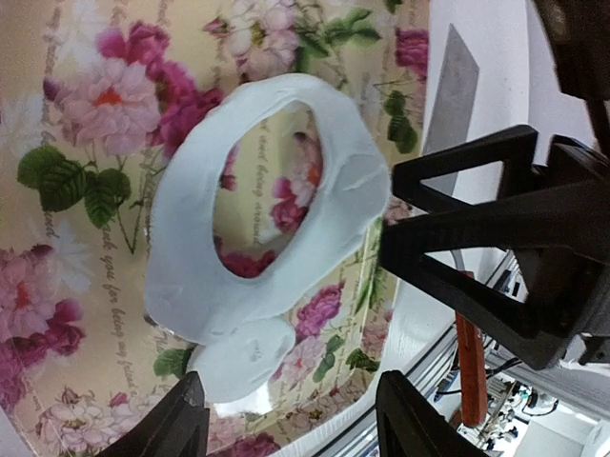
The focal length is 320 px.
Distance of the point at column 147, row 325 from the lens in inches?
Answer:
4.3 inches
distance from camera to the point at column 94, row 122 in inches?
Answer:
3.2 inches
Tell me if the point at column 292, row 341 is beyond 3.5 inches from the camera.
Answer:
yes
